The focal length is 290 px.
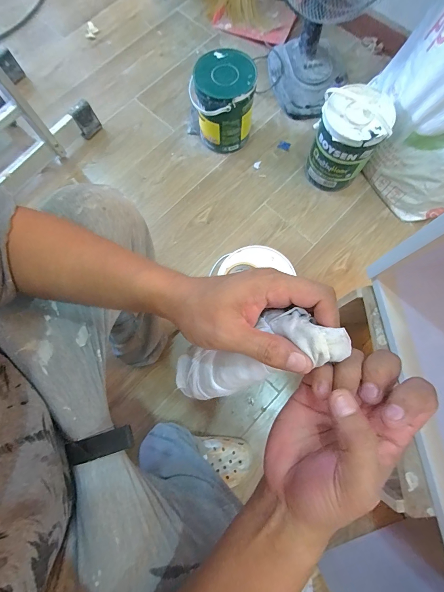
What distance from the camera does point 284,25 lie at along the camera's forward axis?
103.9 centimetres

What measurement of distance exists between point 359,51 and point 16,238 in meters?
1.30

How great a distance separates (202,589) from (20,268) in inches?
12.87

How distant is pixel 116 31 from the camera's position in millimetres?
1081

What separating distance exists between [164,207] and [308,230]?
1.484ft

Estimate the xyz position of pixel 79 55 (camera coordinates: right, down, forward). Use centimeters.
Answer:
(-52.0, -87.8, 105.8)

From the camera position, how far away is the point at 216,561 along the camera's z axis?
0.778 ft

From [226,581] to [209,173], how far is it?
37.21 inches

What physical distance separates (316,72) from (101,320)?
1.09 meters

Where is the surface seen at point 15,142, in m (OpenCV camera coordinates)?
(-0.697, -0.518, 0.981)

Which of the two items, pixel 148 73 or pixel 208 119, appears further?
pixel 148 73

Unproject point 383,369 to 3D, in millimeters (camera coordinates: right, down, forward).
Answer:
(111, 51, 200)

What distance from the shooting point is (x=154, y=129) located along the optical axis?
95.9 cm

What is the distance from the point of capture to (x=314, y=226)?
35.20 inches

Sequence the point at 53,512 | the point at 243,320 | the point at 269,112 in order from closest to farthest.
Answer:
the point at 243,320, the point at 53,512, the point at 269,112

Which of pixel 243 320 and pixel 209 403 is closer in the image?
pixel 243 320

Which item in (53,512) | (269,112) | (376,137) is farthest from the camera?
(269,112)

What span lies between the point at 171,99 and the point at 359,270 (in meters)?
0.85

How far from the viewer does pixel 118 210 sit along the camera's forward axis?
37.5 centimetres

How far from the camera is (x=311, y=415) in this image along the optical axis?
228mm

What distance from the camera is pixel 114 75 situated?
3.433 feet

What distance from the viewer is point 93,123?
37.24 inches

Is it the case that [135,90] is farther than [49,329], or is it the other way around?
[135,90]
